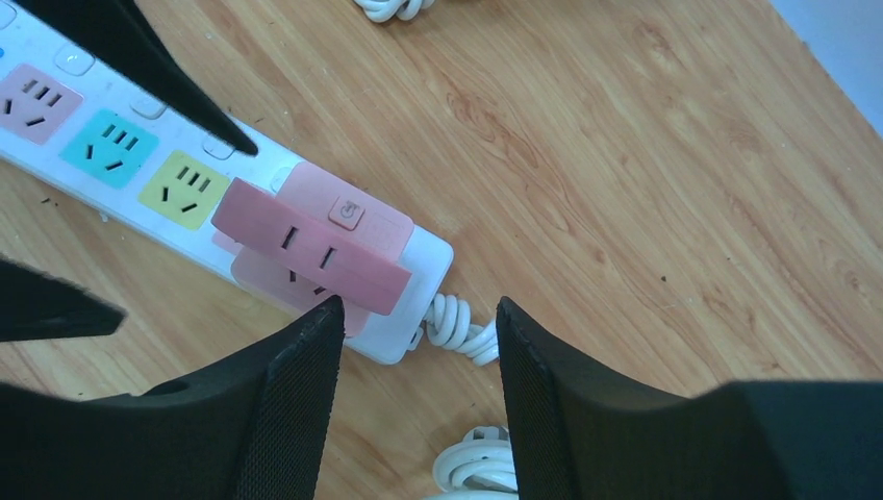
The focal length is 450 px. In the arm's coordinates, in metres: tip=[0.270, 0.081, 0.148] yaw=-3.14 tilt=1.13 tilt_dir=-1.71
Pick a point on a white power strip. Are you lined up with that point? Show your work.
White power strip: at (34, 46)
Going straight down, the gripper lands at: (364, 329)
Gap right in the image ≈ -0.180 m
Gap up in the image ≈ 0.138 m
Image right, in the arm's axes = (cos(yaw), sin(yaw)) = (cos(-3.14), sin(-3.14)) = (-1.000, -0.002)
Image up, in the arm's axes = (-sin(yaw), cos(yaw)) = (0.002, -1.000)
Move = gap right × image right + gap up × image up = -0.180 × (-1.000, -0.002) + 0.138 × (0.002, -1.000) = (0.180, -0.138) m
Goal = tip + move = (0.270, 0.081) + (0.180, -0.138) = (0.450, -0.057) m
Length of the move = √(0.180² + (-0.138)²) = 0.227 m
Lined up (within 0.02 m)? 0.227 ≥ 0.02, so no
